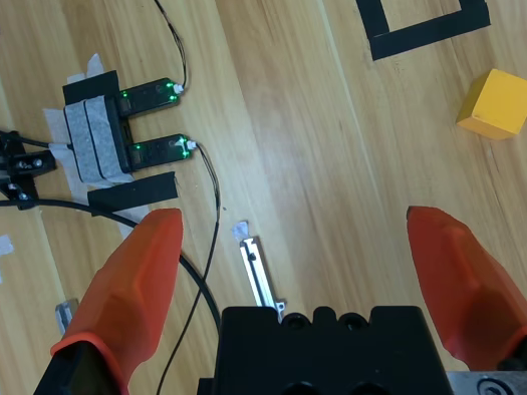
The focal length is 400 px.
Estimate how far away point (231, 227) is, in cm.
36.2
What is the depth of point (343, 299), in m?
0.355
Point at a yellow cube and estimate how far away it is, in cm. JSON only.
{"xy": [499, 100], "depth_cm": 29.7}
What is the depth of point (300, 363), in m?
0.066
